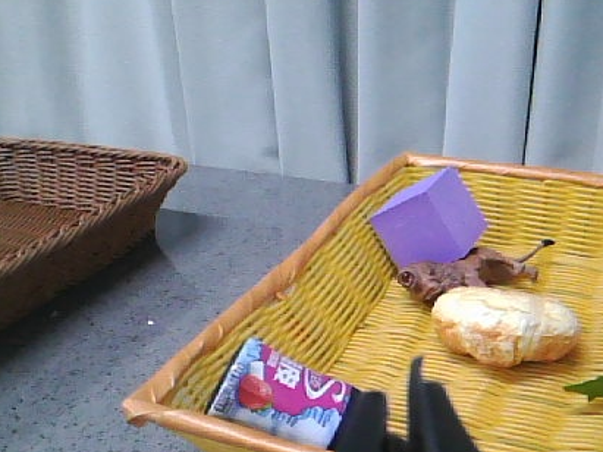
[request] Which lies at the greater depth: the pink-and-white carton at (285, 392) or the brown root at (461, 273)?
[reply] the brown root
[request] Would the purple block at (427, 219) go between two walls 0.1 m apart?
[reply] yes
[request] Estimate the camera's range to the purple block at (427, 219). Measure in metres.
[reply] 0.541 m
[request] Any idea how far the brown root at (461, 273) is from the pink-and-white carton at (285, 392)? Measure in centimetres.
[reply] 21.3 cm
